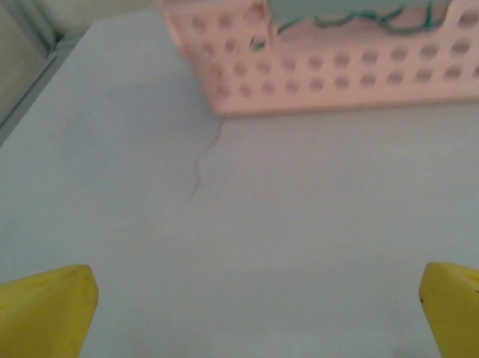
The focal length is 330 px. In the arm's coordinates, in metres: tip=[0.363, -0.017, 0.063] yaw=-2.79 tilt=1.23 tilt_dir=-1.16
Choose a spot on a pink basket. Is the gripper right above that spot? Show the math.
Pink basket: pixel (255, 69)
Where the gripper would land: (282, 333)
Gap right in the image: about 0.001 m
Gap up in the image: about 0.125 m
Image right, in the arm's axes = (cos(yaw), sin(yaw)) = (cos(-2.79), sin(-2.79)) = (-0.939, -0.344)
Image up, in the arm's axes = (-sin(yaw), cos(yaw)) = (0.344, -0.939)
Move = gap right * image right + gap up * image up = 0.001 * (-0.939, -0.344) + 0.125 * (0.344, -0.939) = (0.042, -0.118) m
Goal = tip + move = (0.363, -0.017) + (0.042, -0.118) = (0.405, -0.135) m
Distance to move = sqrt(0.042^2 + (-0.118)^2) = 0.125 m
Lined up (within 0.02 m)? 0.125 >= 0.02, so no
